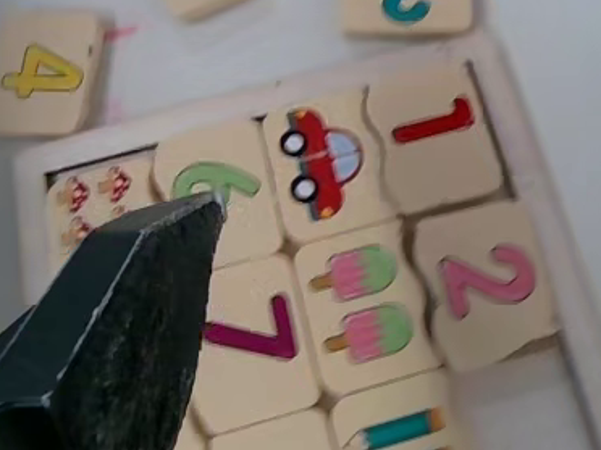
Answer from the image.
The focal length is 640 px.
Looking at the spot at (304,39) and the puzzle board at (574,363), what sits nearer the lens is the puzzle board at (574,363).
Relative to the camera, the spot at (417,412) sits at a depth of 5 inches.
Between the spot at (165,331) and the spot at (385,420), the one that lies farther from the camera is the spot at (385,420).
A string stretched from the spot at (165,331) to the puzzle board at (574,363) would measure 4 inches.
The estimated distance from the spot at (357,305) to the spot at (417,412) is 1 inch.
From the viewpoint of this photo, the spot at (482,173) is 6 inches away.
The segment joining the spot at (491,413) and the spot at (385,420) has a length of 1 inch.
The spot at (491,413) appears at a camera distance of 5 inches.
